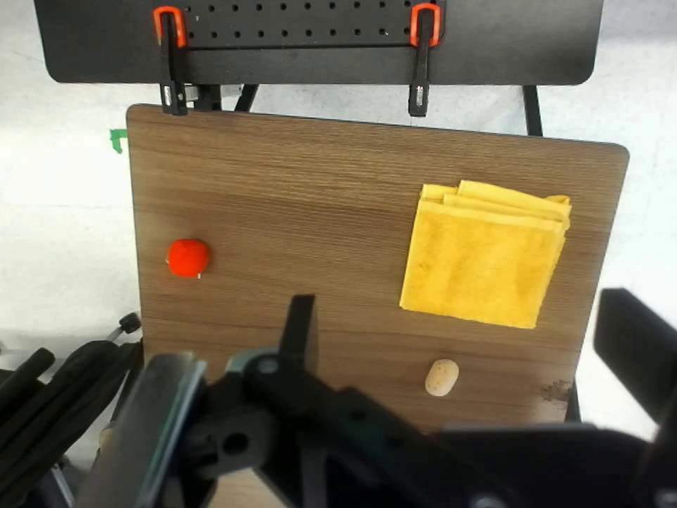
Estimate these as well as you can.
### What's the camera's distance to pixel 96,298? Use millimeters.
1669 mm.

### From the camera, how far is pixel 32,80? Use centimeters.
145.3 cm.

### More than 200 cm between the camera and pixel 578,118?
No.

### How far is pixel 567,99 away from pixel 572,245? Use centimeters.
74.1 cm.

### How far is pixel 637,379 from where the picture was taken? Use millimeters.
131 mm.

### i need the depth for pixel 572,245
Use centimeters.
64.9 cm.

